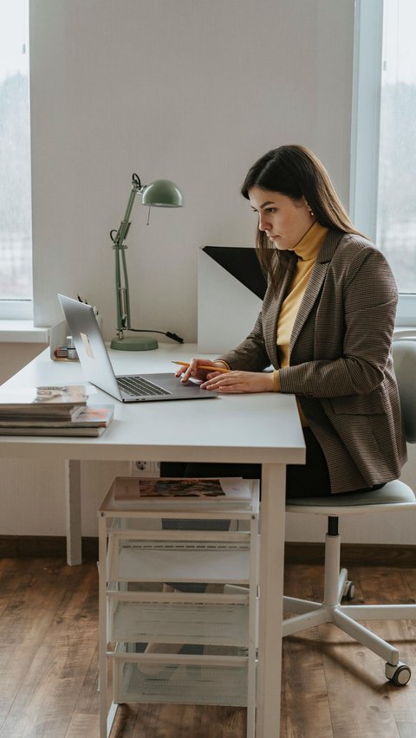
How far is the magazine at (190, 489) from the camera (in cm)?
180.8
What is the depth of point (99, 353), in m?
2.016
